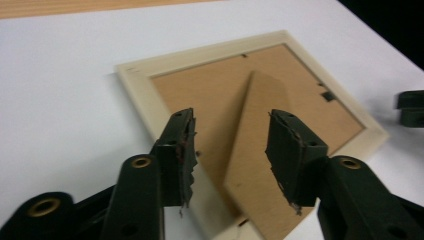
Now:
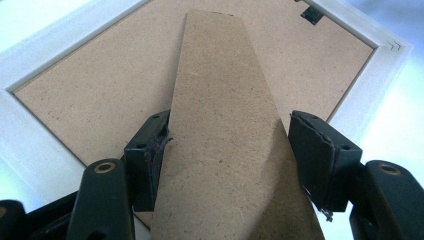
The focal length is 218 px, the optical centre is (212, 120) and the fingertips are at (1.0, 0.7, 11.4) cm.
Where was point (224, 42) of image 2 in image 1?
[273, 93]
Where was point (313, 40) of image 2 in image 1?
[325, 111]
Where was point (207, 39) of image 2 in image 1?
[263, 89]
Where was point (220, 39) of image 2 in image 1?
[271, 91]
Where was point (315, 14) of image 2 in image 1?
[330, 96]
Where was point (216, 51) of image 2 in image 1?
[268, 97]
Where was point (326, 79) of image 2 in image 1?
[329, 135]
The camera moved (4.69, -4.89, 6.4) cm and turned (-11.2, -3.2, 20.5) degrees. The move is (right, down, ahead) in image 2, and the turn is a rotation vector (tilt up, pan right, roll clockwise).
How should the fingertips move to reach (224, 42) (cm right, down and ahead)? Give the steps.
Same point in image 1: (273, 93)
Lens distortion: small
With the camera's turn undone = (273, 93) rotated by (11.2, 3.2, -20.5) degrees = (268, 24)
Disparity in x = 268 - 224 = 44 px
Pixels from centre = 268 - 212 = 56 px
Depth = (focal length * move right - pixels from centre * move ahead) / disparity = (218 * 4.69 - 56 * 6.4) / 44 = (1022.42 - 358.4) / 44 = 664.02 / 44 = 15.1 cm
Right of the camera = (x - centre x) * depth / focal length = (224 - 212) * 15.1 / 218 = 0.8 cm
Down from the camera = (y - centre y) * depth / focal length = (42 - 120) * 15.1 / 218 = -5.4 cm
From the fingertips = (right, down, depth) - fingertips = (0.8, -5.4, 15.1) - (1.0, 0.7, 11.4) = (-0.2, -6.1, 3.7) cm
Between the fingers? no
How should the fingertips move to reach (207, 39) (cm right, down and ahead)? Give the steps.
Same point in image 1: (263, 89)
Lens distortion: small
With the camera's turn undone = (263, 89) rotated by (11.2, 3.2, -20.5) degrees = (256, 24)
Disparity in x = 256 - 207 = 49 px
Pixels from centre = 256 - 212 = 44 px
Depth = (focal length * move right - pixels from centre * move ahead) / disparity = (218 * 4.69 - 44 * 6.4) / 49 = (1022.42 - 281.6) / 49 = 740.82 / 49 = 15.1 cm
Right of the camera = (x - centre x) * depth / focal length = (207 - 212) * 15.1 / 218 = -0.3 cm
Down from the camera = (y - centre y) * depth / focal length = (39 - 120) * 15.1 / 218 = -5.6 cm
From the fingertips = (right, down, depth) - fingertips = (-0.3, -5.6, 15.1) - (1.0, 0.7, 11.4) = (-1.3, -6.3, 3.7) cm
Between the fingers? no
